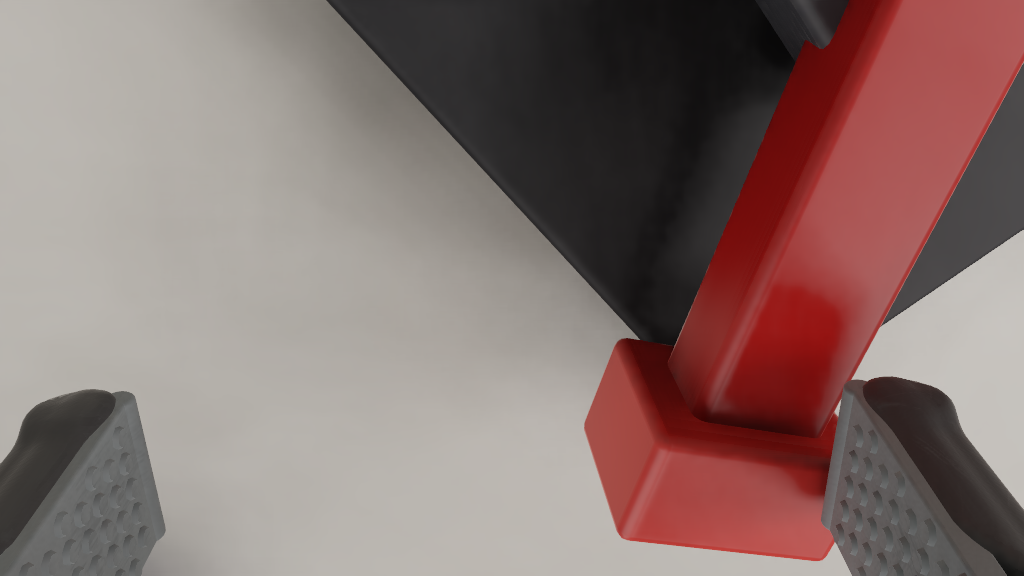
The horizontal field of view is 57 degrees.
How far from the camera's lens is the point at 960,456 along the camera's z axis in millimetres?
112

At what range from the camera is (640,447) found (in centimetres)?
13.7

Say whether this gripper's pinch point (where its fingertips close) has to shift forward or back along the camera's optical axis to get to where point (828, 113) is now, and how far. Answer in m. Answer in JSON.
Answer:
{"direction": "back", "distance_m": 0.017}

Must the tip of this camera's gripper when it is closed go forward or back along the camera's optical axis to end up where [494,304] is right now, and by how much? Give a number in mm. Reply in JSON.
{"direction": "forward", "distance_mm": 51}

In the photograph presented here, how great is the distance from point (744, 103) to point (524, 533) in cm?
11.5

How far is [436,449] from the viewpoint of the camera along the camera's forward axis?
20.1 centimetres

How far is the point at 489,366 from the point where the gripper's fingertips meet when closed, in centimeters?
5.8

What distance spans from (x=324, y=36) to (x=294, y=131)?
0.017 metres

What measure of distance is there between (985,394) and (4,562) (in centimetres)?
19.9

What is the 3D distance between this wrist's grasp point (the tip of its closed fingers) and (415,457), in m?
0.071

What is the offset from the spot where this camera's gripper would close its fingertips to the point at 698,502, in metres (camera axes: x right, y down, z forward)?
(0.030, 0.008, 0.003)

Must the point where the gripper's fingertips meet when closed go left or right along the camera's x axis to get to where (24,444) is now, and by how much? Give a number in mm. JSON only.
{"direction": "left", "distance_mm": 58}

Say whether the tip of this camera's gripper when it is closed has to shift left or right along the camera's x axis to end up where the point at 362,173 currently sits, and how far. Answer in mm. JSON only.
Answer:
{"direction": "left", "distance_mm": 24}

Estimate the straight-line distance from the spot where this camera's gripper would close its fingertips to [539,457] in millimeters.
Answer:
74

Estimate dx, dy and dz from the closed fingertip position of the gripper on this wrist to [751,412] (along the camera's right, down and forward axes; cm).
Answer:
(3.8, -0.5, 0.3)

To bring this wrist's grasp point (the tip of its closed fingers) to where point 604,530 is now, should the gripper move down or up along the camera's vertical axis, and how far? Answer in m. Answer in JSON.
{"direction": "down", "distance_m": 0.033}

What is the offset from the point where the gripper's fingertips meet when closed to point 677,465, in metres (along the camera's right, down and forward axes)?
(0.026, 0.002, -0.001)

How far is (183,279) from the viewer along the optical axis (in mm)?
173

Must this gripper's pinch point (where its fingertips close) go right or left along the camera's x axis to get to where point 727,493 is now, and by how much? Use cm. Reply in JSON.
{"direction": "right", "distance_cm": 3.4}

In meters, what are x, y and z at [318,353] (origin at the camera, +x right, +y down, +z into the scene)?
(-0.038, 0.013, 0.185)
